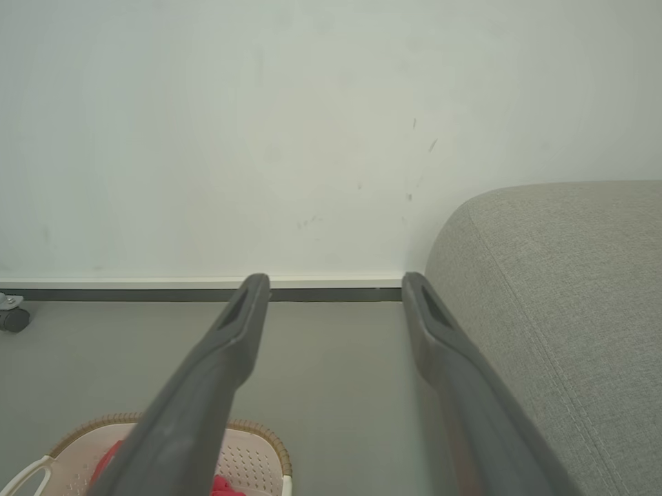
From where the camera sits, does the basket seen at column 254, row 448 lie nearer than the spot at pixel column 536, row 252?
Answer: No.
